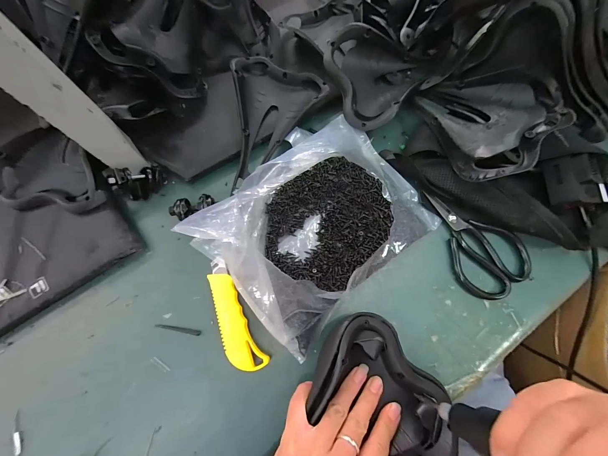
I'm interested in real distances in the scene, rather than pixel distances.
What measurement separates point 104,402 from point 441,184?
1.699 feet

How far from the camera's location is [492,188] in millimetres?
367

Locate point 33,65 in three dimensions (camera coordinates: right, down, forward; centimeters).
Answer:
(-24.3, -14.6, 23.6)

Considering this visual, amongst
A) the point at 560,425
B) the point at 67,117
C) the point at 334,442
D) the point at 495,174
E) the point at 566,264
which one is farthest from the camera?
the point at 566,264

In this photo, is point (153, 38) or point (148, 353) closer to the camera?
point (148, 353)

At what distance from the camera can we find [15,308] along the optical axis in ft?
1.09

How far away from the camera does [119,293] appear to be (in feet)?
1.17

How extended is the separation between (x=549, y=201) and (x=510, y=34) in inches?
9.56

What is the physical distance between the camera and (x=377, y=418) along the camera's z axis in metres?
0.28

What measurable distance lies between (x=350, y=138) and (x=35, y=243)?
1.511ft

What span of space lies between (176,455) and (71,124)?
391mm

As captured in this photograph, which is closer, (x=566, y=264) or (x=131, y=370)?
(x=131, y=370)

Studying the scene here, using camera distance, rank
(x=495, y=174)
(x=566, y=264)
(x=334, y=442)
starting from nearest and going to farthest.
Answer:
(x=334, y=442)
(x=495, y=174)
(x=566, y=264)

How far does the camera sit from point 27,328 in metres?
0.34

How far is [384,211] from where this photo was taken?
367 millimetres

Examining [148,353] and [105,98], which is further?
[105,98]

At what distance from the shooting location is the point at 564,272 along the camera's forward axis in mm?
368

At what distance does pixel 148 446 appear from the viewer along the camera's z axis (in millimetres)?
307

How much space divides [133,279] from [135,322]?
0.06 meters

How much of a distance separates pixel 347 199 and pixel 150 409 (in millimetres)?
360

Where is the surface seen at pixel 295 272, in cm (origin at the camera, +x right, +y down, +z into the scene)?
(-1.1, 5.7, 33.9)

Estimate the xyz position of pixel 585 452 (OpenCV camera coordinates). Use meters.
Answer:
(0.137, 0.109, 0.128)

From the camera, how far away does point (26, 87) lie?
9.66 inches
